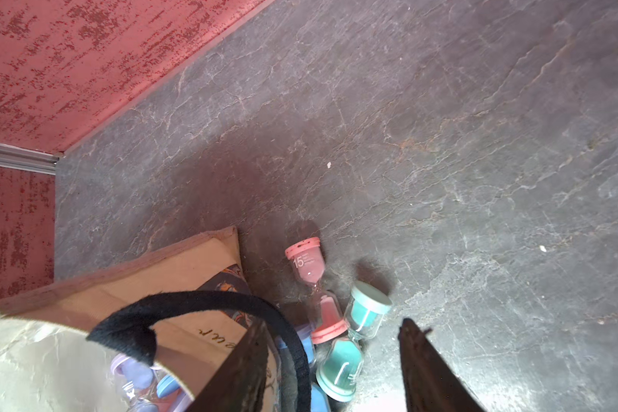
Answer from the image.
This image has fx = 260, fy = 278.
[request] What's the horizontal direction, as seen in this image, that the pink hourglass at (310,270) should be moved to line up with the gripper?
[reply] Right
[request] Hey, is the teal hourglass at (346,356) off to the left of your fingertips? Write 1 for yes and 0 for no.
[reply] 0
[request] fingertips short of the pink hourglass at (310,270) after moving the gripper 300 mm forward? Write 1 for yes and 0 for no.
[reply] 0
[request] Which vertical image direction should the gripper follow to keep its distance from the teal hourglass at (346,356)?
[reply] Up
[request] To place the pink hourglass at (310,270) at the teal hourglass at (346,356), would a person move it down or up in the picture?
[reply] Down
